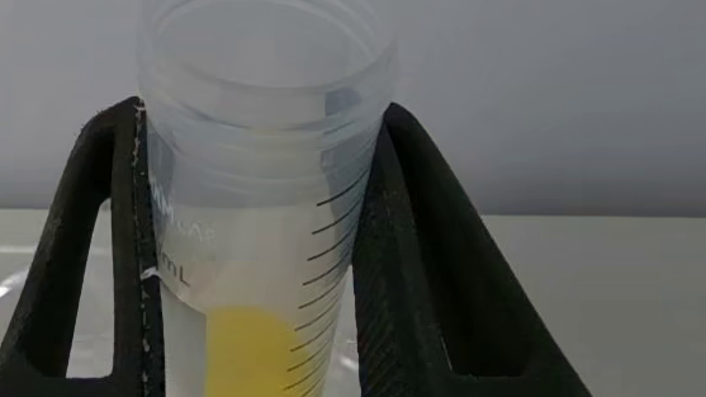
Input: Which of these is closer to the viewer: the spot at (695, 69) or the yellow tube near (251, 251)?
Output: yellow tube near (251, 251)
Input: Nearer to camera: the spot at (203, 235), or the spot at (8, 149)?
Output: spot at (203, 235)
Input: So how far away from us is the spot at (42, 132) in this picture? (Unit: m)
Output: 0.296
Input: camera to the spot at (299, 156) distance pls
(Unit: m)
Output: 0.110
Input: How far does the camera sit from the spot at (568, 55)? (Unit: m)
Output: 0.325
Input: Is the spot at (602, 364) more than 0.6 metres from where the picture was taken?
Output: No.
